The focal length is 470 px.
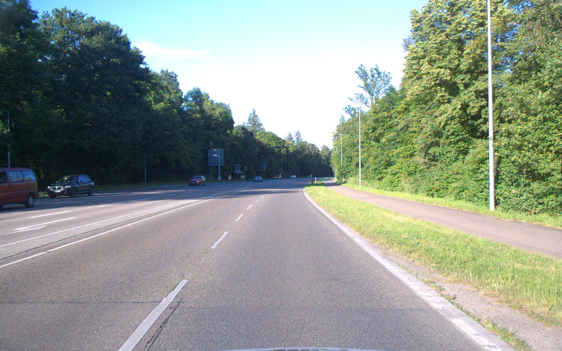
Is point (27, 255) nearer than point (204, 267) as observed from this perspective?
No

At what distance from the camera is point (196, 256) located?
8.82 meters

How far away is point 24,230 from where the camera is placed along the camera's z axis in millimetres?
13102

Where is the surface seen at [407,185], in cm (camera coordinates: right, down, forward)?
(877, 90, 3398)

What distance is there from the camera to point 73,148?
5404 cm

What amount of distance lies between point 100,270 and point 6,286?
4.43ft

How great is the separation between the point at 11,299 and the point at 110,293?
3.70 ft

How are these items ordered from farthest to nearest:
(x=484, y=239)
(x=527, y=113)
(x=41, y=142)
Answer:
(x=41, y=142) → (x=527, y=113) → (x=484, y=239)

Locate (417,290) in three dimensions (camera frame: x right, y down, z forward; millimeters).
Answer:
(1857, 1579, 6634)

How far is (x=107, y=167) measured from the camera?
61510mm

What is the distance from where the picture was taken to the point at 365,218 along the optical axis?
17353mm

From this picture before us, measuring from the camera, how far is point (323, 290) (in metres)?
6.46

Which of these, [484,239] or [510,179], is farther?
[510,179]

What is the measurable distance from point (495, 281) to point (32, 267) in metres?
7.29

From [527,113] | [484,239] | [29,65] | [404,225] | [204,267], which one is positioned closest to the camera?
[204,267]

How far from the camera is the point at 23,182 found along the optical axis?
2305 cm

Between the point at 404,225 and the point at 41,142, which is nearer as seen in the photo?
the point at 404,225

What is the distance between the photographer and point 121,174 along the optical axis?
6757 centimetres

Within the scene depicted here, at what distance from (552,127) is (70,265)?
13.3 metres

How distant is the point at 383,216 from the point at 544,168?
6.18m

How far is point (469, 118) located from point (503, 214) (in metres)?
15.9

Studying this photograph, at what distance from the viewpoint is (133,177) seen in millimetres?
77038

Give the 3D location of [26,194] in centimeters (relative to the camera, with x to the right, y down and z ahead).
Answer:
(-1267, 101, 2311)
